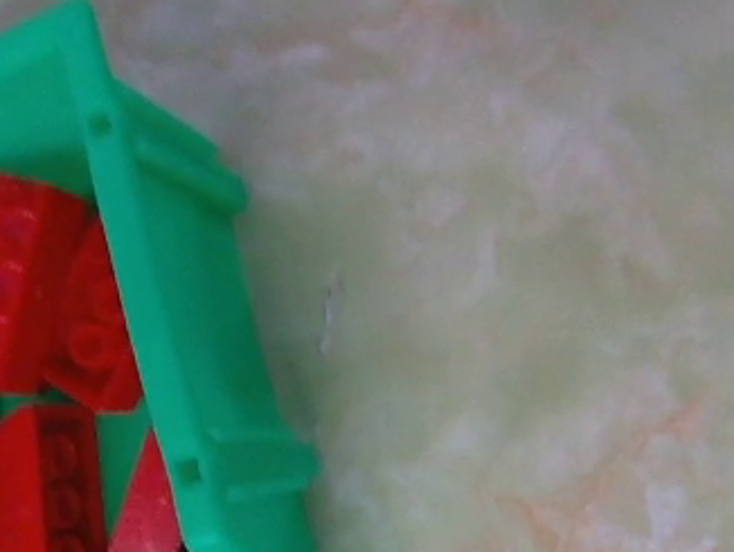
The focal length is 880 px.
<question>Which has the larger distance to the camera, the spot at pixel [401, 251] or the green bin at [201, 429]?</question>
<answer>spot at pixel [401, 251]</answer>
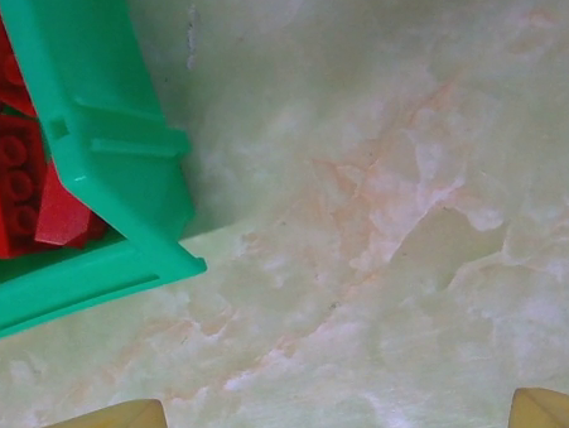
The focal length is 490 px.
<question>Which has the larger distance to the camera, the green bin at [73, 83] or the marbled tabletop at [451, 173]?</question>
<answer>marbled tabletop</answer>
